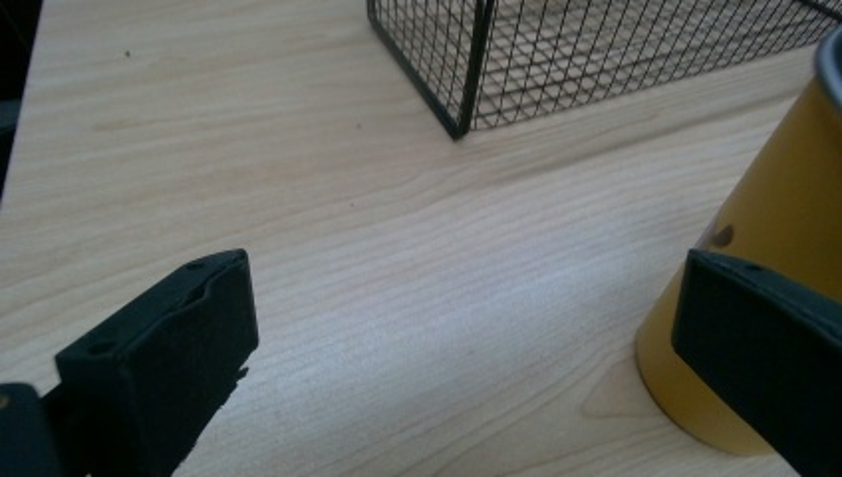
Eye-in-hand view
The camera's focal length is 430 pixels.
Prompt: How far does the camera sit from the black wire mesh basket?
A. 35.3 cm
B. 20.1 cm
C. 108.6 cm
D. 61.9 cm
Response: B

